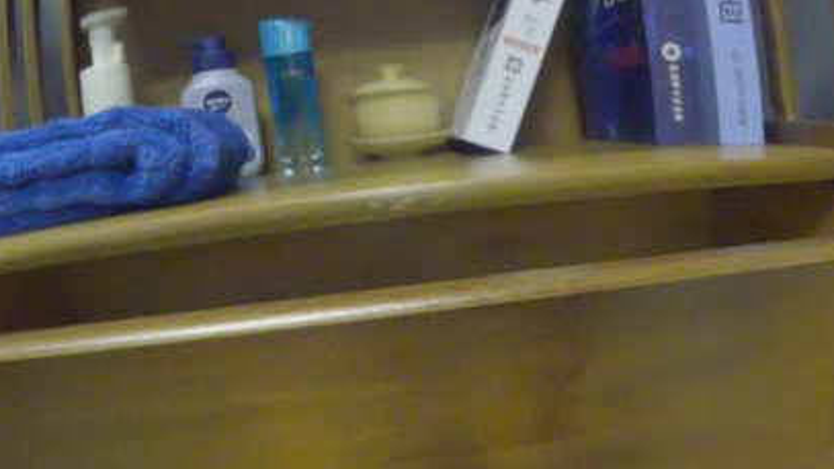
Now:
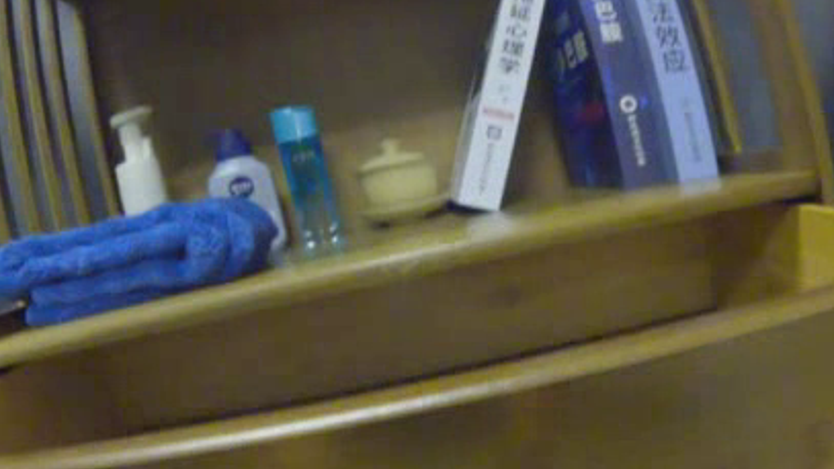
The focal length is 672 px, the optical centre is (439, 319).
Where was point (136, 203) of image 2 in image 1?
[93, 110]
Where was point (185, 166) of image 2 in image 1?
[159, 78]
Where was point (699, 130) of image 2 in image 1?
[749, 90]
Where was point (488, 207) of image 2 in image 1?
[497, 148]
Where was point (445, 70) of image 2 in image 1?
[464, 0]
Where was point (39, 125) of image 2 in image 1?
[0, 25]
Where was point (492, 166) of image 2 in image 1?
[507, 103]
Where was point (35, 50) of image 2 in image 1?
out of view
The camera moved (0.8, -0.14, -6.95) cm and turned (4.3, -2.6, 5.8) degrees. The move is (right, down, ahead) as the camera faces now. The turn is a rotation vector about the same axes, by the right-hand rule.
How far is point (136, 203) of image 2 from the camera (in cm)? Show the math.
Match in image 1: (93, 110)
Lens distortion: too large to triangulate
Estimated depth ≈ 56.4 cm
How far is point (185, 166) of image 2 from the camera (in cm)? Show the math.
Match in image 1: (159, 78)
Lens distortion: too large to triangulate
Estimated depth ≈ 64.3 cm
